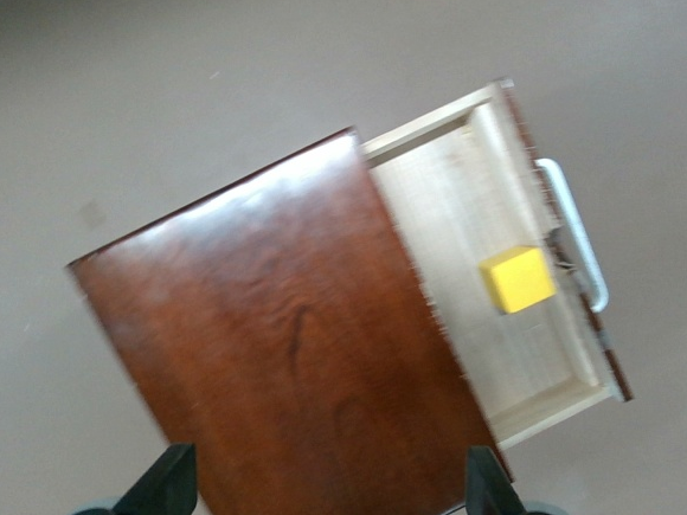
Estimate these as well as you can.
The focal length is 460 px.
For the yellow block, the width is 6.0 cm.
